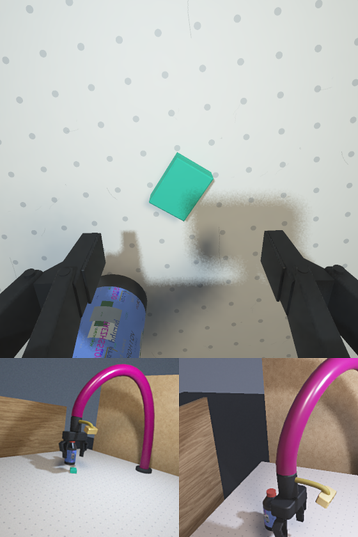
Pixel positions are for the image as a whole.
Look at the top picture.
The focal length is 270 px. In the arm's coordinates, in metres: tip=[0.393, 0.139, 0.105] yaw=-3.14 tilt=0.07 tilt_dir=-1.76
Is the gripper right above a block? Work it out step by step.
Block: pixel (181, 186)
Spot straight below the gripper: (181, 205)
Gap right in the picture ≈ 0.001 m
Gap up in the picture ≈ 0.015 m
Picture right, in the arm's axes = (cos(yaw), sin(yaw)) = (cos(-3.14), sin(-3.14)) = (-1.000, -0.002)
Picture up, in the arm's axes = (-sin(yaw), cos(yaw)) = (0.002, -1.000)
Move = gap right × picture right + gap up × picture up = 0.001 × (-1.000, -0.002) + 0.015 × (0.002, -1.000) = (-0.001, -0.015) m
Goal = tip + move = (0.393, 0.139) + (-0.001, -0.015) = (0.392, 0.124) m
Distance to move = √((-0.001)² + (-0.015)²) = 0.015 m
Lined up (within 0.02 m)? 0.015 < 0.02, so yes
